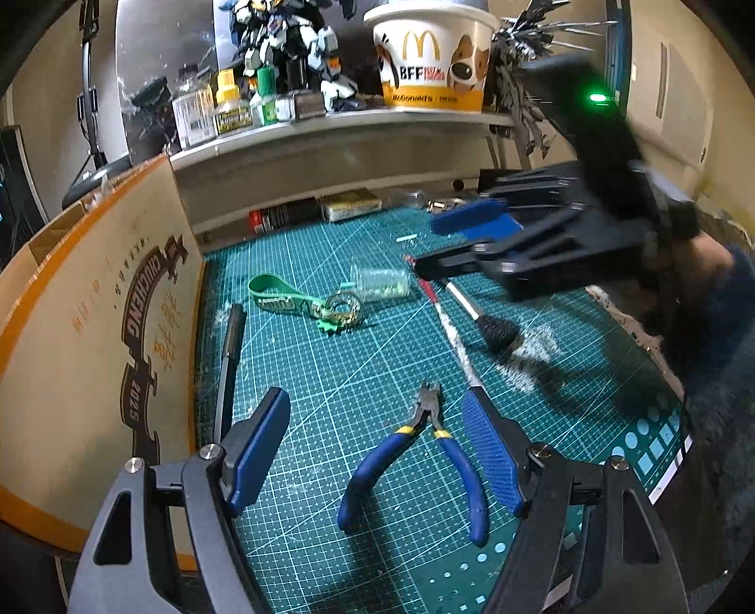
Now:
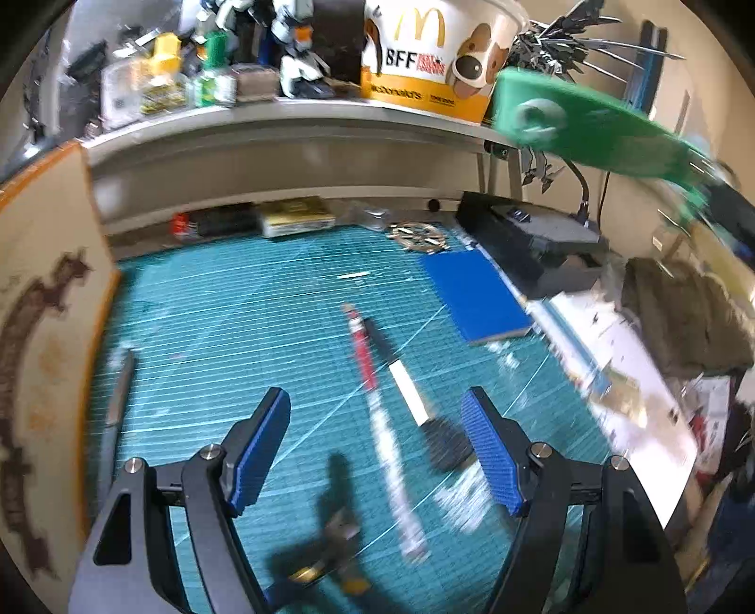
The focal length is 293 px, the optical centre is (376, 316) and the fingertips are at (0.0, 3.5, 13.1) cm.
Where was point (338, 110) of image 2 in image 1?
[373, 118]
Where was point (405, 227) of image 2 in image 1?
[439, 202]
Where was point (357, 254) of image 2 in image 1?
[405, 225]
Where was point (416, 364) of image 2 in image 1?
[466, 286]
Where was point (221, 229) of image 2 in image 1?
[291, 220]
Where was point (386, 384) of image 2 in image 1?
[444, 300]
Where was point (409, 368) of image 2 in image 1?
[461, 289]
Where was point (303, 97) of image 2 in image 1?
[343, 110]
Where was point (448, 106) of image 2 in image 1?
[453, 103]
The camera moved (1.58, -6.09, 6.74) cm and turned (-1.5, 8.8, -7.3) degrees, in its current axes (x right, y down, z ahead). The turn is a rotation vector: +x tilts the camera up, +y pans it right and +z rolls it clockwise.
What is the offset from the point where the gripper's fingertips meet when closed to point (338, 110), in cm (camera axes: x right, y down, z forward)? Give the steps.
In image 1: (373, 118)
Lens distortion: too large to triangulate
Depth by eye ≈ 21.0 cm
Right of the camera ≈ -3.4 cm
Down from the camera ≈ -18.2 cm
From the fingertips = (right, down, depth) - fingertips = (-3.4, -18.2, 21.0) - (0.0, 3.5, 13.1) = (-3.4, -21.7, 7.9) cm
Would closing now pinch that exact spot? no
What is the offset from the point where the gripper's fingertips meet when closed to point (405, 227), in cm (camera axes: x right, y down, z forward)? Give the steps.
In image 1: (439, 202)
Lens distortion: too large to triangulate
Depth by eye ≈ 33.6 cm
Right of the camera ≈ 3.4 cm
Down from the camera ≈ -10.6 cm
From the fingertips = (right, down, depth) - fingertips = (3.4, -10.6, 33.6) - (0.0, 3.5, 13.1) = (3.4, -14.1, 20.5) cm
Would closing now pinch that exact spot? no
